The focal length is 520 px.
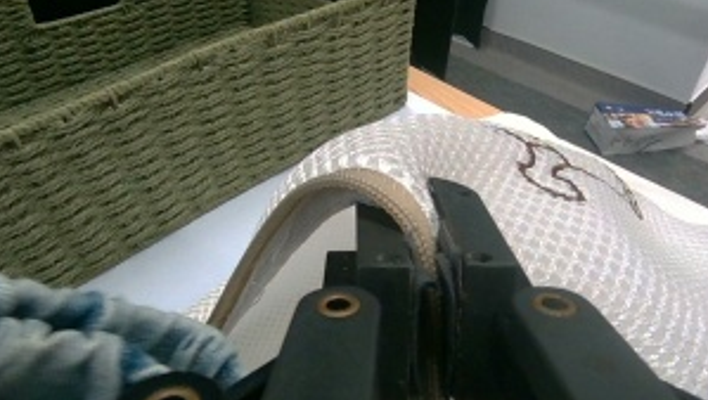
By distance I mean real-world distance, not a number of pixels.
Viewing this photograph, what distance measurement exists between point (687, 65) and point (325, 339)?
1.690 m

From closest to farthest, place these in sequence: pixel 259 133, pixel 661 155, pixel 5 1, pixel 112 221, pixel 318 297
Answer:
pixel 318 297, pixel 112 221, pixel 259 133, pixel 5 1, pixel 661 155

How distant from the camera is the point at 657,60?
145.9cm

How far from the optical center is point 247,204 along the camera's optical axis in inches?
15.27

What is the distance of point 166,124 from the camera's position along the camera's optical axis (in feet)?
1.058

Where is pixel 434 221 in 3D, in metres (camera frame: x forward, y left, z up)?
(0.094, -0.015, -0.004)

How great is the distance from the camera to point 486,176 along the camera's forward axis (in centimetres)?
17.8

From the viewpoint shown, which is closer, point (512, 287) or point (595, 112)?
point (512, 287)

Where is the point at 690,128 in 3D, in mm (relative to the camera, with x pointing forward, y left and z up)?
(1425, -956, 202)

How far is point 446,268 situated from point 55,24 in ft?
1.712

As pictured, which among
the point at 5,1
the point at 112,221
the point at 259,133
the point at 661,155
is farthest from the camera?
the point at 661,155

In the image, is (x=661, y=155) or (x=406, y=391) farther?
(x=661, y=155)

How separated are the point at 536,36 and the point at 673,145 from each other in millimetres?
562

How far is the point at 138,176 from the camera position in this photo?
0.326 meters

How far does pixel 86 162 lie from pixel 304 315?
0.275 m

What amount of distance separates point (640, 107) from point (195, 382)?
5.410 ft

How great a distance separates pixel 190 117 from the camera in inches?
13.03

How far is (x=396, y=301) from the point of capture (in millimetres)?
78

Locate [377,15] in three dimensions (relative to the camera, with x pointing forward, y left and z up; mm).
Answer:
(392, -18, 141)

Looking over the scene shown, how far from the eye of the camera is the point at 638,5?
1427 mm

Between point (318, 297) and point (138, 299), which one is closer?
point (318, 297)

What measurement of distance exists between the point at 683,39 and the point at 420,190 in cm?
163.0

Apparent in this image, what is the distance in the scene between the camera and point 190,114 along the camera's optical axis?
33.0 centimetres
